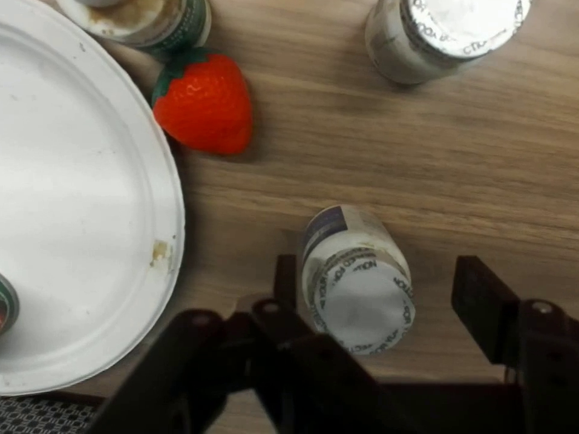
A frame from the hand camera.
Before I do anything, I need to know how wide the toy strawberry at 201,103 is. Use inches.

1.7in

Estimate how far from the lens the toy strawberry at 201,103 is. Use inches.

7.5in

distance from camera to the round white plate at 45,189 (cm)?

24.1cm

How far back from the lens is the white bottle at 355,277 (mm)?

164mm

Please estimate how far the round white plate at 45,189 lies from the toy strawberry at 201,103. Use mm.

113mm

